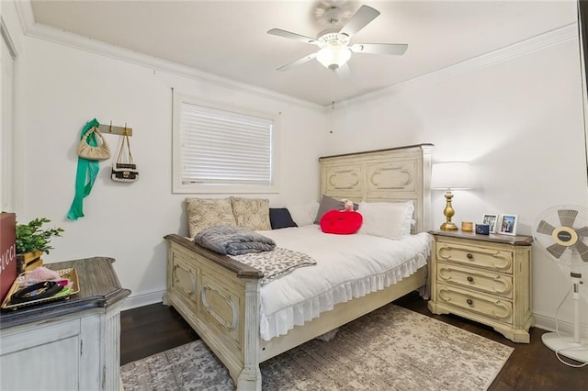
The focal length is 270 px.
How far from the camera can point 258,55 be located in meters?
2.73

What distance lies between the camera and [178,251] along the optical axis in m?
2.52

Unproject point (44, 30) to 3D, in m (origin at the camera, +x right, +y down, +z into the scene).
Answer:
(-2.07, -1.37, 2.24)

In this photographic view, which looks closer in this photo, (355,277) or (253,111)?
(355,277)

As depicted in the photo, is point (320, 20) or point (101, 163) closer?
point (320, 20)

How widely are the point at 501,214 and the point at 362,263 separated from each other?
1.57 m

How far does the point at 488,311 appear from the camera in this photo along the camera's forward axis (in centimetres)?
232

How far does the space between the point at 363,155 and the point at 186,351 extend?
2954 millimetres

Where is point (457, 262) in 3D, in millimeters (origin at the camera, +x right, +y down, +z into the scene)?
(1534, 632, 2529)

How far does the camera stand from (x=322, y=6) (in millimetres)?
1978

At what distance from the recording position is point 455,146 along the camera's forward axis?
117 inches

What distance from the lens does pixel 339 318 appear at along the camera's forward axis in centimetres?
202

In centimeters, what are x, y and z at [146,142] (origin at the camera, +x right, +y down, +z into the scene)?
(-151, -54, 278)

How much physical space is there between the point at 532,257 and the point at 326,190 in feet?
8.22

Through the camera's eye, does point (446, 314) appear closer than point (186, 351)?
No

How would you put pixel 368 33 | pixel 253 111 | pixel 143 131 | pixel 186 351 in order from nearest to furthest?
pixel 186 351
pixel 368 33
pixel 143 131
pixel 253 111

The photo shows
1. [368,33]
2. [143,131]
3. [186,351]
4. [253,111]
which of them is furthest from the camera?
[253,111]

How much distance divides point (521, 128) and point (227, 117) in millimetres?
3081

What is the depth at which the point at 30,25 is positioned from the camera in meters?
2.16

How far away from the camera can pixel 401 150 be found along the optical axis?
3256mm

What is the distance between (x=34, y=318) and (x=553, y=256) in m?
3.06

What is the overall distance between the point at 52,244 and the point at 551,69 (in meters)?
4.60

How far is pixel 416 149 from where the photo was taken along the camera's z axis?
10.2 feet
